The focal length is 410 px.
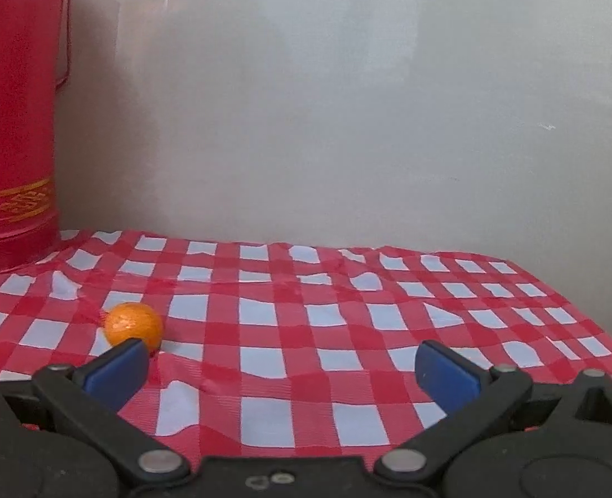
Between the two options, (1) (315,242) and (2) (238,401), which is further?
(1) (315,242)

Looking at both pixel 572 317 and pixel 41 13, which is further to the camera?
pixel 572 317

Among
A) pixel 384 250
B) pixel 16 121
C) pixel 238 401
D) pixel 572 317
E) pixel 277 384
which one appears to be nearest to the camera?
pixel 238 401

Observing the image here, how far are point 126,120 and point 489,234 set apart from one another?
481 millimetres

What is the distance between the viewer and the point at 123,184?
17.09 inches

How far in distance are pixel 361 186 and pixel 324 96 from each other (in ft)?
0.375

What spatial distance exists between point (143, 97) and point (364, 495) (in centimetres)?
44.7

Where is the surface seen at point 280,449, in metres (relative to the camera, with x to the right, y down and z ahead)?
(-0.012, 0.107, 0.203)

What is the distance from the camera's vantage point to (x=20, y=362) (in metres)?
0.215

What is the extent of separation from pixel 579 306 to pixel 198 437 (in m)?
0.694

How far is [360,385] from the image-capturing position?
0.262m

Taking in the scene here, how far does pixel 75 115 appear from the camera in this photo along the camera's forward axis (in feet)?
1.298

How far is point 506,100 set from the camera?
18.40 inches

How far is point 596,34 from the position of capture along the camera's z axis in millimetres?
446

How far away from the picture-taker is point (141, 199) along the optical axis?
0.443 metres

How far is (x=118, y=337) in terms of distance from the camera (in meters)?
0.235

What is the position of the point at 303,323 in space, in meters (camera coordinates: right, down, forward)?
(-0.002, 0.059, 0.324)

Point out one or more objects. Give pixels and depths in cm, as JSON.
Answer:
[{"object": "checked cloth", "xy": [350, 313], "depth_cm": 34.5}]
